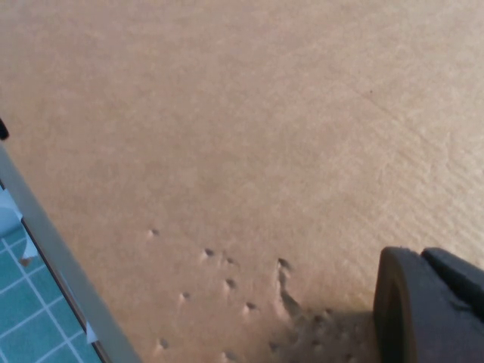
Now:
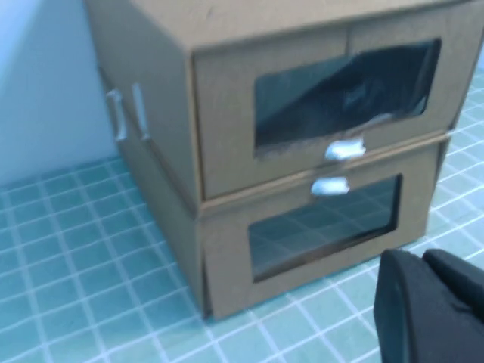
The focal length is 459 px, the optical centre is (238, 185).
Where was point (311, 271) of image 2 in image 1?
out of view
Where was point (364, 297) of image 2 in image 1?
out of view
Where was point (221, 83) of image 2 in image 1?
out of view
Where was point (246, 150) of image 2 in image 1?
out of view
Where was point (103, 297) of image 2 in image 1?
out of view
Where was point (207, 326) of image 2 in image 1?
out of view
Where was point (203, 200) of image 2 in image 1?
out of view
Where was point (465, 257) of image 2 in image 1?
out of view
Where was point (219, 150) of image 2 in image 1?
out of view
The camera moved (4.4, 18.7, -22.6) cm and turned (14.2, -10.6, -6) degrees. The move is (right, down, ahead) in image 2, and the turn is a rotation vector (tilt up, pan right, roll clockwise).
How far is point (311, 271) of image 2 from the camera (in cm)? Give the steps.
Same point in image 1: out of view, so can't triangulate
Depth by eye ≈ 51.1 cm
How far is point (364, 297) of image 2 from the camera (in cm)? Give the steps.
Same point in image 1: out of view, so can't triangulate
Depth by eye ≈ 50.8 cm
